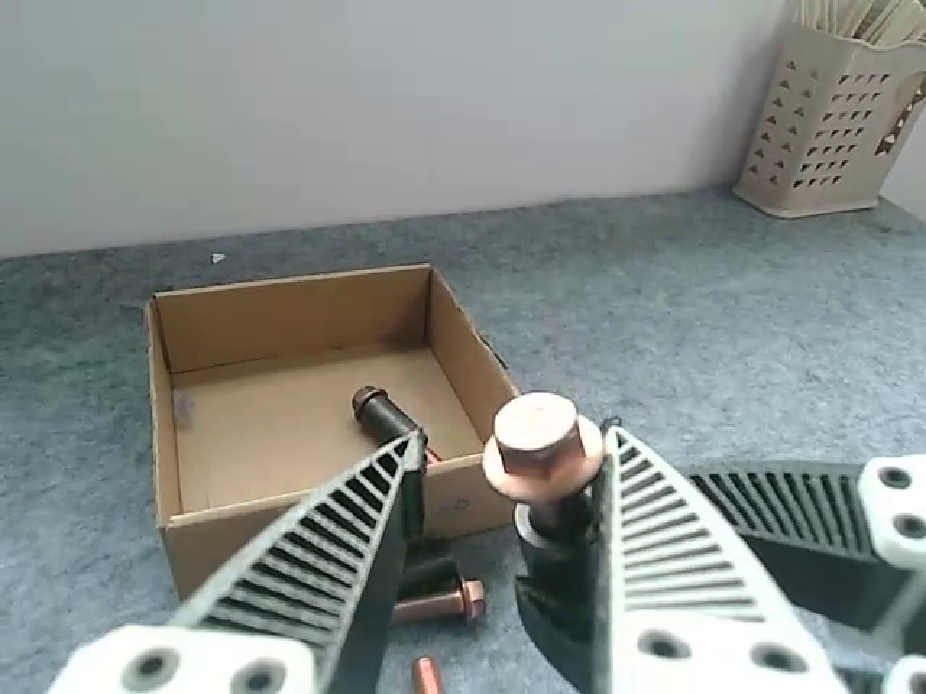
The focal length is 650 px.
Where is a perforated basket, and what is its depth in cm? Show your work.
Position in the image: (844, 101)
Edges: (805, 214), (864, 44)
Size in the image = √((864 − 805)² + (214 − 44)²) = 180 px
Real size ≈ 15.2 cm
Depth = focal length × real size / size in the image = 650 × 15.2 / 180 = 54.9 cm
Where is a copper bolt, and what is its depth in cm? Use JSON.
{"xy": [426, 673], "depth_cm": 24.3}
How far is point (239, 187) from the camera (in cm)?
46.3
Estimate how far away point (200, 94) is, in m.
0.416
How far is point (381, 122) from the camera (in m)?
0.473
